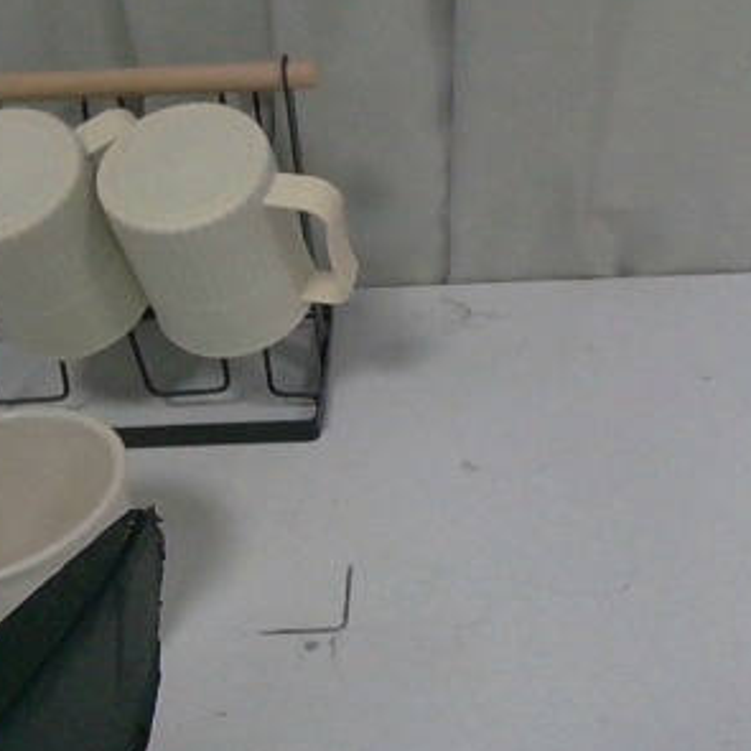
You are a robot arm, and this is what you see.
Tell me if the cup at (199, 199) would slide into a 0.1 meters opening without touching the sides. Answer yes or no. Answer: yes
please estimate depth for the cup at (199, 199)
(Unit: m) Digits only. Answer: 0.417
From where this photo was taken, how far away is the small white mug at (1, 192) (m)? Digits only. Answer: 0.422
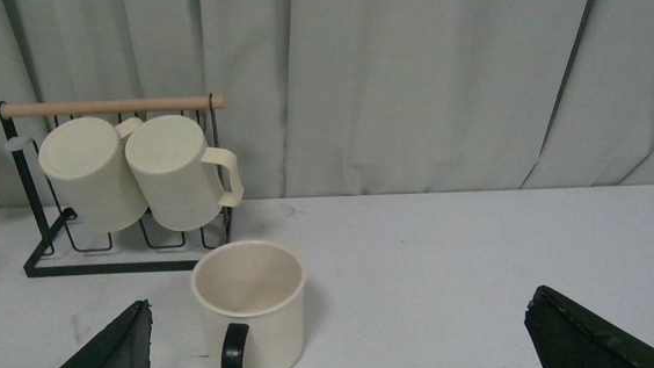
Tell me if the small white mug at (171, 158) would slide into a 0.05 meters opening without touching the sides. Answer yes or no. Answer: no
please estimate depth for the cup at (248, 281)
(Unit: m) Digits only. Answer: 0.440
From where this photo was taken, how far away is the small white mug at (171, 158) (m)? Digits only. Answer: 0.418
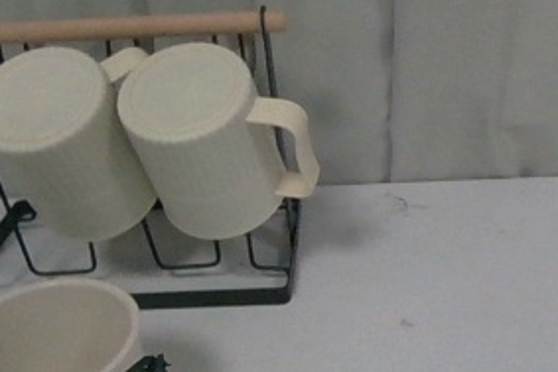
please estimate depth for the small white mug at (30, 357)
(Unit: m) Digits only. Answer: 0.407
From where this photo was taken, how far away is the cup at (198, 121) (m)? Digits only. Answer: 0.417
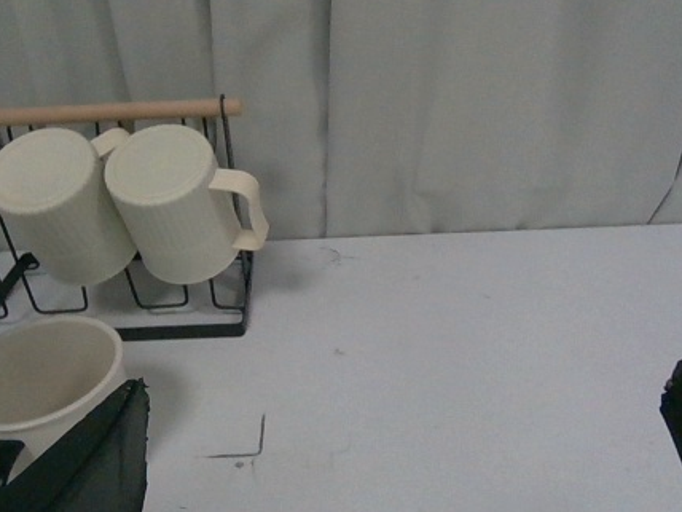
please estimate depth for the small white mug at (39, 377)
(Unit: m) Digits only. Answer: 0.407
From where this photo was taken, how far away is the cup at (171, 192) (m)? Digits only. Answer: 0.413
